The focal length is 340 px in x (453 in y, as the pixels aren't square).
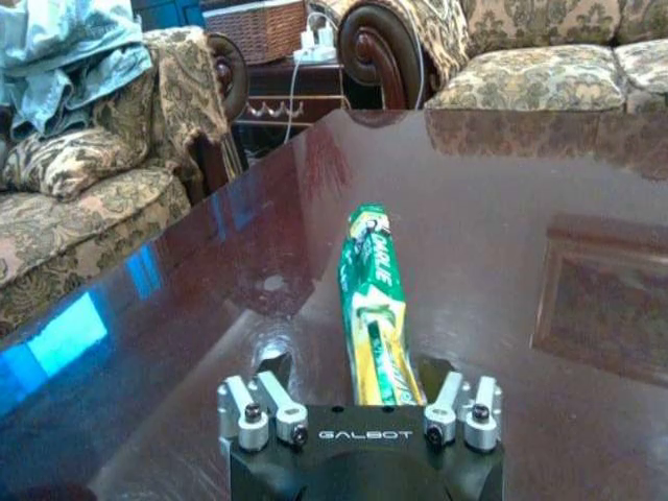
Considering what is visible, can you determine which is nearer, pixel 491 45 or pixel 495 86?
pixel 495 86

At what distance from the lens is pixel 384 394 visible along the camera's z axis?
7.35 inches

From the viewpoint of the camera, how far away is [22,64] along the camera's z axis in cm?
85.6

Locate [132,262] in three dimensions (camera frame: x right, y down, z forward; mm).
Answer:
(-262, 7, 431)

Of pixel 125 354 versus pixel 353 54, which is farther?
pixel 353 54

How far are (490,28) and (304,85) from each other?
79.9 cm

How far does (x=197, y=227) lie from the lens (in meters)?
0.481

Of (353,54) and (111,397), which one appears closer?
(111,397)

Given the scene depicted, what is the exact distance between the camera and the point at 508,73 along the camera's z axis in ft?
3.435

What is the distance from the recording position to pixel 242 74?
3.572ft

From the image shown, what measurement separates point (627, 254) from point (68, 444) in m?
0.494

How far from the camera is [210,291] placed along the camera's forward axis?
36.7 cm

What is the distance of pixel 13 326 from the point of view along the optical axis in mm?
625

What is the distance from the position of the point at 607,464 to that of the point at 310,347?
204 mm

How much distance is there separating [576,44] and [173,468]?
5.363 feet

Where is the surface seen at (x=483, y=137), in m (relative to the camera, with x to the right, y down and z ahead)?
(0.252, -0.152, 0.580)

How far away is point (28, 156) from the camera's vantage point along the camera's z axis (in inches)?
34.28
